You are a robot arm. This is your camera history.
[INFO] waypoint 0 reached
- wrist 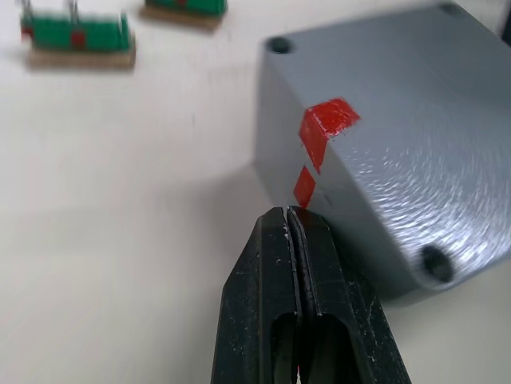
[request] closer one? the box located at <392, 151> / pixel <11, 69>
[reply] the box located at <392, 151>
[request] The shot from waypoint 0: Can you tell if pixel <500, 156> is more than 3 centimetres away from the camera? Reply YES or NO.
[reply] YES
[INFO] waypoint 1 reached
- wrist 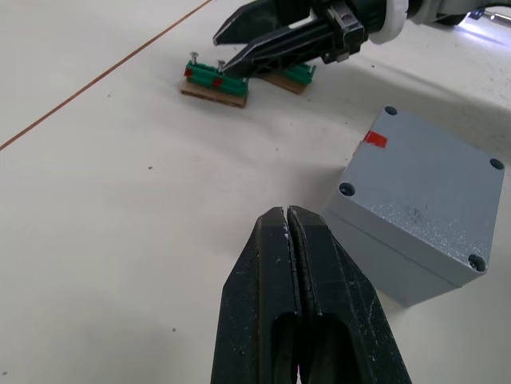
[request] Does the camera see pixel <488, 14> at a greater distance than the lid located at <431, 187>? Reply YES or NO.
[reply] YES
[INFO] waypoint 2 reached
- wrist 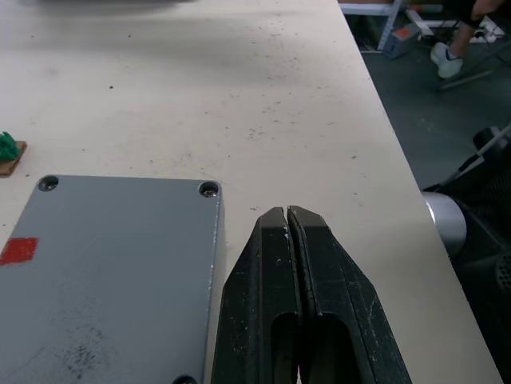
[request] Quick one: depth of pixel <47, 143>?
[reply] about 20.4 centimetres
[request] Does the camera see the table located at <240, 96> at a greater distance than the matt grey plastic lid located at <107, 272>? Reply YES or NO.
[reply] YES
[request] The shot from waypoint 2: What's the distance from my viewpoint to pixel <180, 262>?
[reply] about 10.5 centimetres
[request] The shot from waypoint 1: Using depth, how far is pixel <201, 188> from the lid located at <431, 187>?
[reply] about 12.8 centimetres
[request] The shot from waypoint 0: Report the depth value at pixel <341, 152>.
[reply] about 7.1 centimetres
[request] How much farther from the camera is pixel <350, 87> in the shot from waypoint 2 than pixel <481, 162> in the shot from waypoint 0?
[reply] 18.4 centimetres
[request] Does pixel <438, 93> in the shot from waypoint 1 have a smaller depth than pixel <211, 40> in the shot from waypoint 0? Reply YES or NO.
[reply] NO
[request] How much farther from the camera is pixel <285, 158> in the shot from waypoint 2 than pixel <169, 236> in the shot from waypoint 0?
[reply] 9.7 centimetres
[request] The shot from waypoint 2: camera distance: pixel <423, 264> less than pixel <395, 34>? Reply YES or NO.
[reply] YES
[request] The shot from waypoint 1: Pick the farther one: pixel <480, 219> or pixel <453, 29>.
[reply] pixel <453, 29>
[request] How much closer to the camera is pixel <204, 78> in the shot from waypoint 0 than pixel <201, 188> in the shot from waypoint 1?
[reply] 4.1 centimetres
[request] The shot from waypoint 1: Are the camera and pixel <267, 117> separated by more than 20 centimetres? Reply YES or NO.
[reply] YES
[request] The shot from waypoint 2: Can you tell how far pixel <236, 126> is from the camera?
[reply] about 22.4 centimetres
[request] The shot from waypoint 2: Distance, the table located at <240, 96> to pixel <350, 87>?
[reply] about 9.2 centimetres
